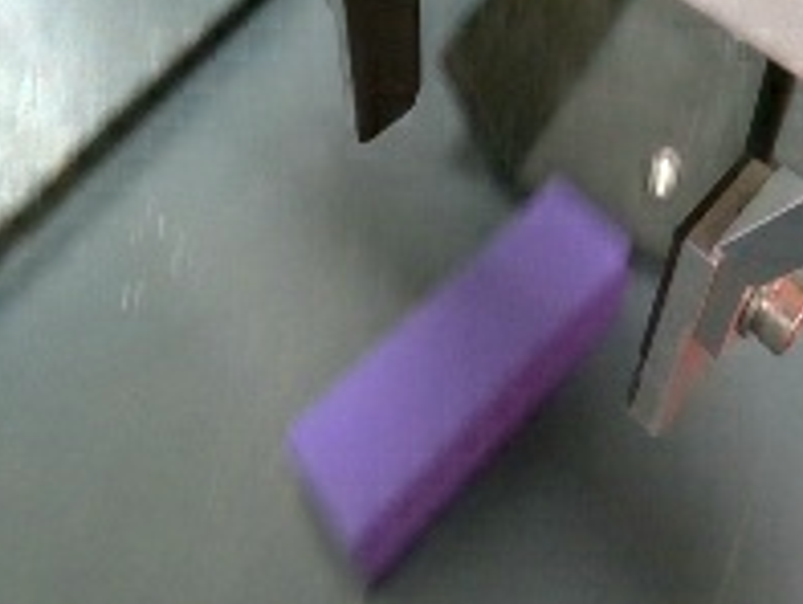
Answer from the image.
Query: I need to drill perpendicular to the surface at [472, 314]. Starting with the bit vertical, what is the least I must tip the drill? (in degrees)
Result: 0 deg
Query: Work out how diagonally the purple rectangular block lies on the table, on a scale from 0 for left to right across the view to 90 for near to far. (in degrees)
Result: 38 deg
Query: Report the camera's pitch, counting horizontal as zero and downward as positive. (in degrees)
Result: 47 deg
